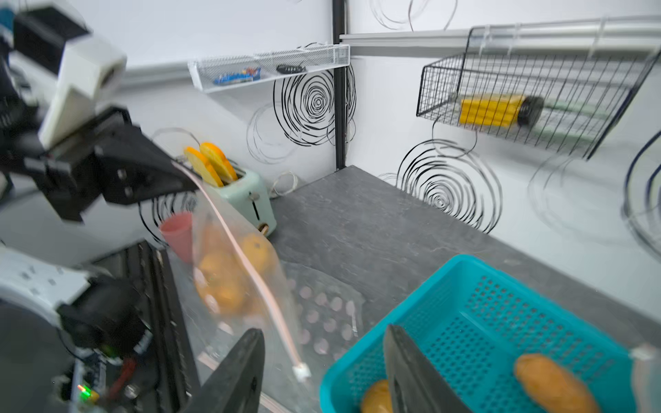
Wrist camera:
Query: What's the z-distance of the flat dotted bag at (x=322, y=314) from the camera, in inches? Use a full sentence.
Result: In camera coordinates, the flat dotted bag at (x=322, y=314) has a depth of 18.1 inches.
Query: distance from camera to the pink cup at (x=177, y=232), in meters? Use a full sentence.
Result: The distance between the lens and the pink cup at (x=177, y=232) is 0.522 meters.
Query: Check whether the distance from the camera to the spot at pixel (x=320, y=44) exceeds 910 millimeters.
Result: no
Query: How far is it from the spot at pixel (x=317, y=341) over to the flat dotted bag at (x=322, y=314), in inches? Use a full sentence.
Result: The distance from the spot at pixel (x=317, y=341) to the flat dotted bag at (x=322, y=314) is 1.9 inches.
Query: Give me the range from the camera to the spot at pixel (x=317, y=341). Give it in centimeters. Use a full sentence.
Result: The spot at pixel (x=317, y=341) is at a depth of 42.2 centimeters.
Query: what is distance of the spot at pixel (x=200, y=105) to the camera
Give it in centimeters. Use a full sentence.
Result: The spot at pixel (x=200, y=105) has a depth from the camera of 61.0 centimeters.
